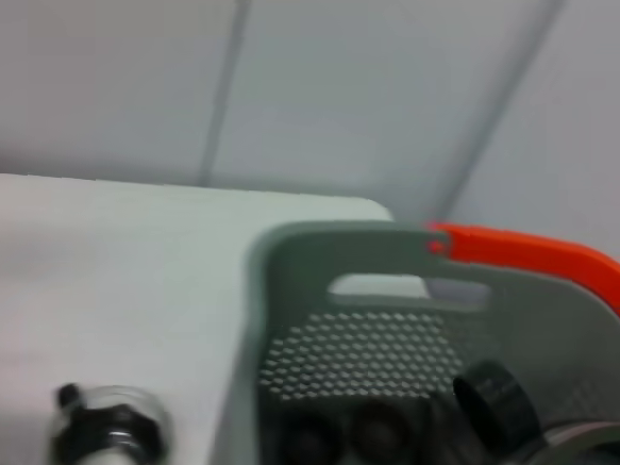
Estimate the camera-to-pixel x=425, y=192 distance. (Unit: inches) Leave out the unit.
29.8
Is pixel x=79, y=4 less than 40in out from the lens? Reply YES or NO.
YES
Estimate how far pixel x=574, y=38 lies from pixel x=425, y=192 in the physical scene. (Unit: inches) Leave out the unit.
9.2
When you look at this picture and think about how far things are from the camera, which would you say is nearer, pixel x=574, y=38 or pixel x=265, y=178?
pixel x=574, y=38
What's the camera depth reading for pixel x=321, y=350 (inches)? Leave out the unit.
17.5
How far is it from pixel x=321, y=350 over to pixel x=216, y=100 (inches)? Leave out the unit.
11.4
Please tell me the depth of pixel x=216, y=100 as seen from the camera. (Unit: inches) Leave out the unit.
24.4
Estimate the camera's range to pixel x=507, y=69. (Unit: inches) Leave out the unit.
25.6
